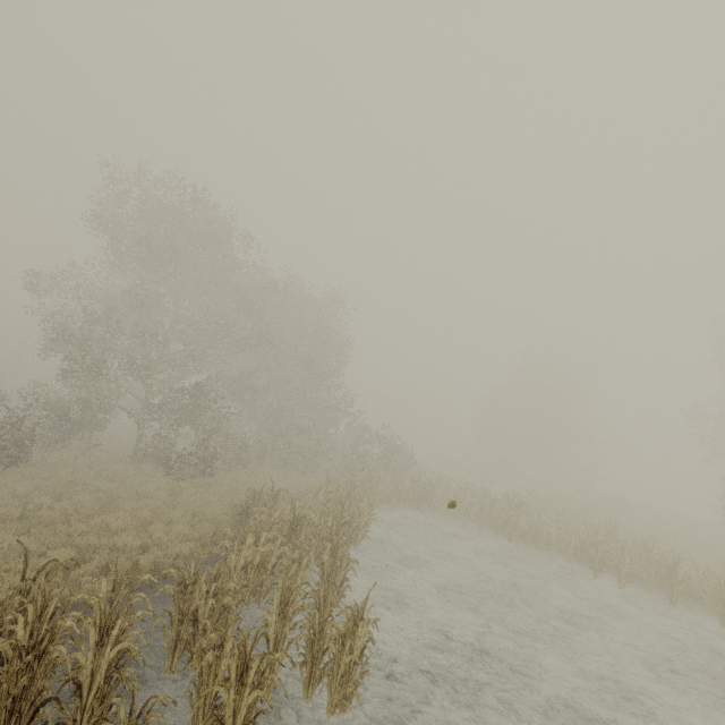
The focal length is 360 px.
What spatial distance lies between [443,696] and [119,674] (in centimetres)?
541

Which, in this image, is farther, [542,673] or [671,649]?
[671,649]

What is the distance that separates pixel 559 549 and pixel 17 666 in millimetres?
20058

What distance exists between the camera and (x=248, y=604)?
8.23m

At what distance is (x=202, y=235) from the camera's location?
69.2 feet

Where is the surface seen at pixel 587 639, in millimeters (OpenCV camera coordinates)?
(5908, 7277, 9523)

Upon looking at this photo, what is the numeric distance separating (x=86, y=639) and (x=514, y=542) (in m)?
17.4

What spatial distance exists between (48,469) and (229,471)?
8.89 metres

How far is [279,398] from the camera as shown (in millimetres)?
26547

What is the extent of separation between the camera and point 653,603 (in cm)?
1270

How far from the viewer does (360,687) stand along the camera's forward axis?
21.1ft

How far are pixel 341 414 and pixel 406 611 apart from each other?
18276mm

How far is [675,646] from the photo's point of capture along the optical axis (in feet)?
32.5

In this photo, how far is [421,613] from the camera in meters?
9.44

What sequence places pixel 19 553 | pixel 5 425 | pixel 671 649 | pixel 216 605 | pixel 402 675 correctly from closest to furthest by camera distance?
pixel 216 605
pixel 402 675
pixel 19 553
pixel 671 649
pixel 5 425

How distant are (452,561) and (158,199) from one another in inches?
926

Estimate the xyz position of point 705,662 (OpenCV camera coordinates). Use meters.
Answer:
(8.80, 7.70, 9.31)

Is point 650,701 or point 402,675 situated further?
point 650,701

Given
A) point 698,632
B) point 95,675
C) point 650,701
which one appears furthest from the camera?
point 698,632

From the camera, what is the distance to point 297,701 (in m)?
5.84

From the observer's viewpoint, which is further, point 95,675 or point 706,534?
point 706,534

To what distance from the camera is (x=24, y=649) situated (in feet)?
13.7

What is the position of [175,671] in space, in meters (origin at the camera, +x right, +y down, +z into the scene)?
(-3.07, 5.06, 5.94)
